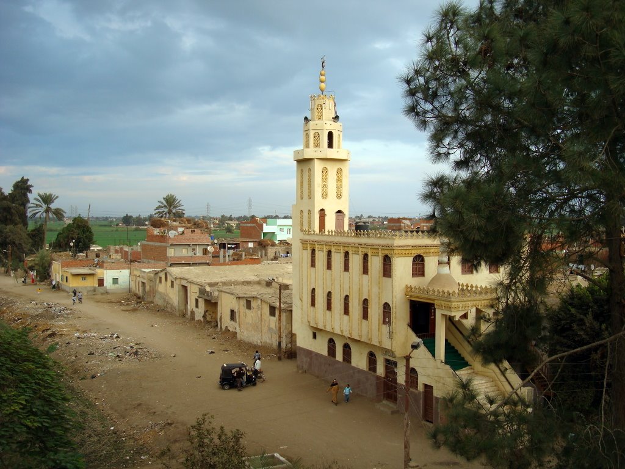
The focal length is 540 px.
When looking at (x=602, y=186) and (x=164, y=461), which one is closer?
(x=602, y=186)

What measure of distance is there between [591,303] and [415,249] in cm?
585

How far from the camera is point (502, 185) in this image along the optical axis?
380 inches

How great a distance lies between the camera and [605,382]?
9234 millimetres

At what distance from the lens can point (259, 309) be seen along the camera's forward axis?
1134 inches

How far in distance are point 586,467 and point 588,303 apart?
33.0ft

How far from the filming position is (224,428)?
1831 cm

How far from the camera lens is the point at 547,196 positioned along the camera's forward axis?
941 centimetres

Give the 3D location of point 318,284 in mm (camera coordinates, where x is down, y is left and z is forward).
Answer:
(2076, -268, 22734)

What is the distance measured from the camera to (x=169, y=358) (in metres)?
27.9

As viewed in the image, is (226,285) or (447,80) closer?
(447,80)

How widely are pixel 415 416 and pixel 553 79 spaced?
1311 centimetres

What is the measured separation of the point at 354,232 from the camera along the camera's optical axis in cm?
2081

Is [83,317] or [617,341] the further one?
[83,317]

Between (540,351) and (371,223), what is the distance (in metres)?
15.5

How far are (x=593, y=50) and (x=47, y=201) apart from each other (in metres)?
77.6

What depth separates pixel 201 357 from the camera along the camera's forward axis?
92.1ft

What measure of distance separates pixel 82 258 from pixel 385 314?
51.0 metres

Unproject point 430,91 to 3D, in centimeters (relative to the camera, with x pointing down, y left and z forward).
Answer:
(-299, -248, 1143)

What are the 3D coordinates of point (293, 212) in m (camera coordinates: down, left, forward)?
(-1.00, 0.88, 25.06)

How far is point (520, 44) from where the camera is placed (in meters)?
10.3

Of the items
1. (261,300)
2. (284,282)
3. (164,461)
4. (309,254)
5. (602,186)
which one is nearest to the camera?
(602,186)

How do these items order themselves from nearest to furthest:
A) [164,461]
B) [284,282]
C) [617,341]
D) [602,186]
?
1. [602,186]
2. [617,341]
3. [164,461]
4. [284,282]
